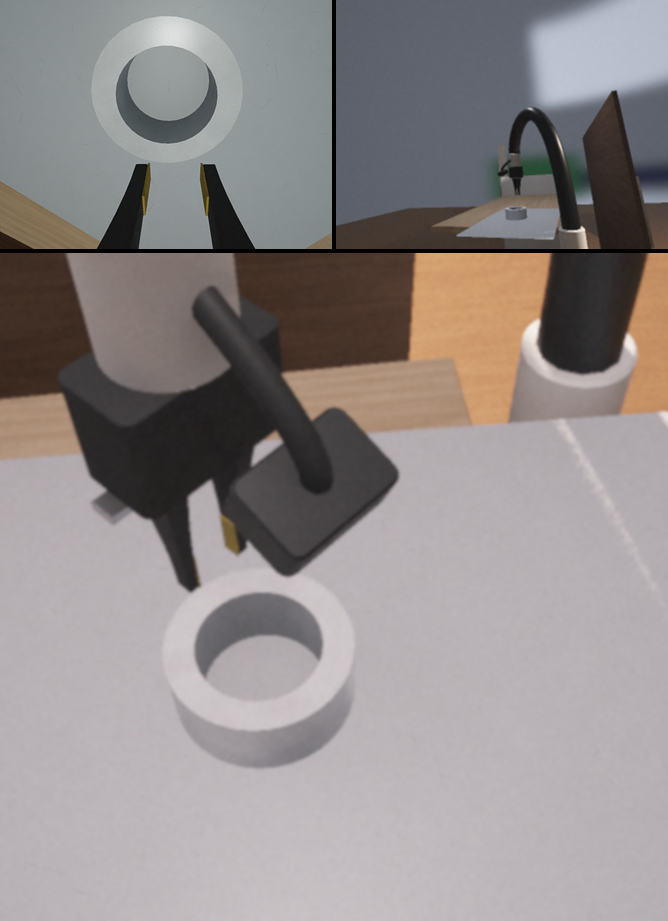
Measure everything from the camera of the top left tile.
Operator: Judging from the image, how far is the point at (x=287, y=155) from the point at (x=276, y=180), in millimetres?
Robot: About 32 millimetres.
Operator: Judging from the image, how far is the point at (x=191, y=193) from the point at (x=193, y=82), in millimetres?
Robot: About 129 millimetres.
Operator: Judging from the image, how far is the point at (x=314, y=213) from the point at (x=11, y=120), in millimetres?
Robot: About 349 millimetres.
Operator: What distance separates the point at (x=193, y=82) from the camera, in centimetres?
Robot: About 22.1 centimetres.
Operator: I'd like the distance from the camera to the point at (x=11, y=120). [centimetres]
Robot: About 24.3 centimetres.
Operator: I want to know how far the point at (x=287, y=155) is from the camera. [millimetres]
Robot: About 248 millimetres.
